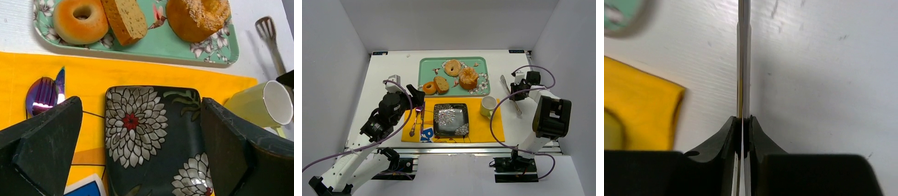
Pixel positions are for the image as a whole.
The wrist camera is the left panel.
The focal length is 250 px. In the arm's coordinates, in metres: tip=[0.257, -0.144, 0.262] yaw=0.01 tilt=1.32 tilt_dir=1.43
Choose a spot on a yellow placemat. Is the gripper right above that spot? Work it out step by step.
Yellow placemat: at (4, 79)
Going straight down, the gripper lands at: (58, 144)
Error right in the picture ≈ -0.085 m
Error up in the picture ≈ 0.081 m
Picture right, in the arm's axes = (cos(yaw), sin(yaw)) = (cos(0.01), sin(0.01)) = (1.000, 0.010)
Picture up, in the arm's axes = (-sin(yaw), cos(yaw)) = (-0.010, 1.000)
Move = error right · picture right + error up · picture up = -0.085 · (1.000, 0.010) + 0.081 · (-0.010, 1.000) = (-0.086, 0.080) m
New position = tip + move = (0.257, -0.144) + (-0.086, 0.080) = (0.171, -0.064) m
Distance to move = √((-0.086)² + 0.080²) = 0.117 m
Lined up (within 0.02 m)? 0.117 ≥ 0.02, so no
